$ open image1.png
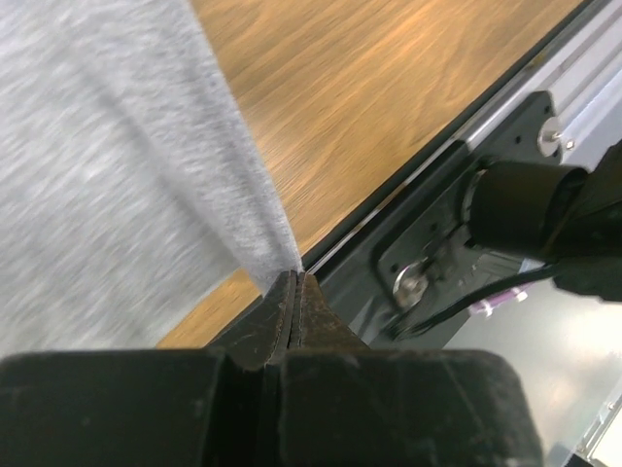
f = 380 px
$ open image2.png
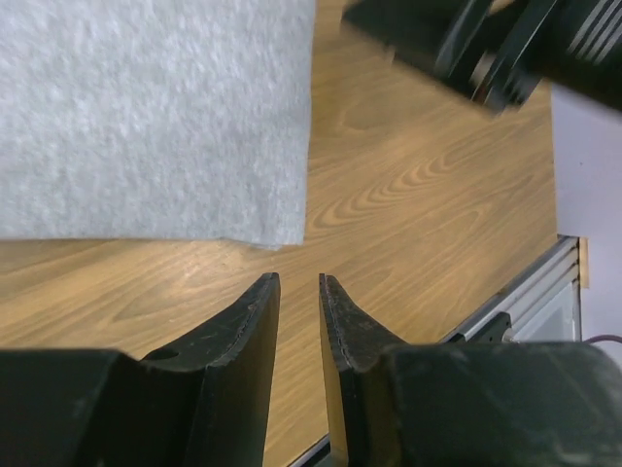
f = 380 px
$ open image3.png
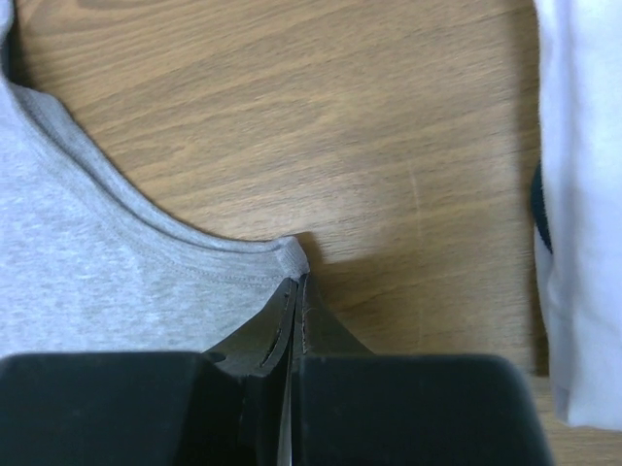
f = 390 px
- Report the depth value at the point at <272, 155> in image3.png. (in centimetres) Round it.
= 15
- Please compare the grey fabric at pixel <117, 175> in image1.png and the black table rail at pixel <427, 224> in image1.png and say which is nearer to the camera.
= grey fabric
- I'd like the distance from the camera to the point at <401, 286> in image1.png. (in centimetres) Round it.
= 25
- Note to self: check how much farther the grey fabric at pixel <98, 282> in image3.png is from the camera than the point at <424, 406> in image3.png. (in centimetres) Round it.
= 16
